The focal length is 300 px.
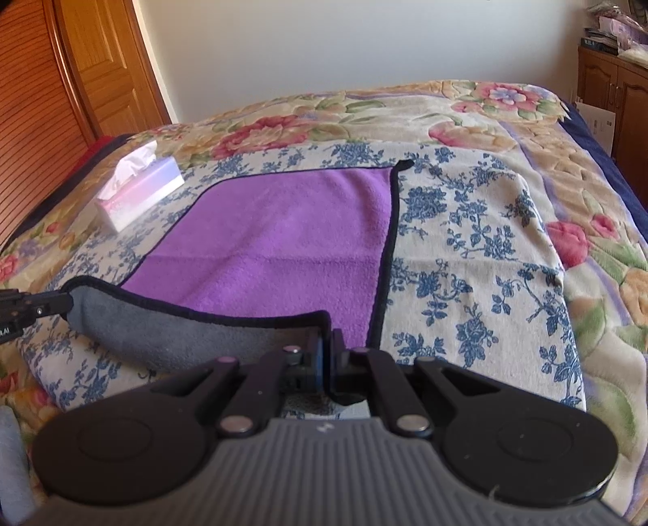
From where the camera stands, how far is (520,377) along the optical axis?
0.137 meters

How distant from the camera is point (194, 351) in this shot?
15.6cm

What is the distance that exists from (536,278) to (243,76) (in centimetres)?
164.0

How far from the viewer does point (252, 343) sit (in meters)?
0.153

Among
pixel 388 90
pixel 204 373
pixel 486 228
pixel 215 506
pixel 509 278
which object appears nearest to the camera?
pixel 215 506

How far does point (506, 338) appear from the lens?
0.158m

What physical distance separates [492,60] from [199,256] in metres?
1.440

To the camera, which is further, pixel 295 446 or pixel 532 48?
pixel 532 48

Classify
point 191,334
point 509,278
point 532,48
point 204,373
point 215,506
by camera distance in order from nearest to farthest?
1. point 215,506
2. point 204,373
3. point 191,334
4. point 509,278
5. point 532,48

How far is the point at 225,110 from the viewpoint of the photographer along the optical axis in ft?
4.916

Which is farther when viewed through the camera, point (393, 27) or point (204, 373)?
point (393, 27)

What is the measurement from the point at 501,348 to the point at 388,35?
4.593 ft

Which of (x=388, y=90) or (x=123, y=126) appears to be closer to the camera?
(x=388, y=90)

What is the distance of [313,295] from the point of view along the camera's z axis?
8.22 inches

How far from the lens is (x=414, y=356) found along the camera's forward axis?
164mm

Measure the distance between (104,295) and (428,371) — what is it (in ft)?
0.713

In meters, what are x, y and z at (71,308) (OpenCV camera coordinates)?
(-0.206, 0.035, 0.176)

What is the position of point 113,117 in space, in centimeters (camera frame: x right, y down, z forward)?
(-111.2, -77.8, 113.6)

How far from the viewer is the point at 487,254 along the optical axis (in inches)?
8.38

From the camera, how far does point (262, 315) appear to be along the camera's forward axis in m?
0.202

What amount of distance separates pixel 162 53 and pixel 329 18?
102.2cm

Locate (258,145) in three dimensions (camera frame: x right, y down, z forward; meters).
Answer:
(-0.131, -0.233, 0.542)

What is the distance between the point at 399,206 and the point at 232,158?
321 millimetres
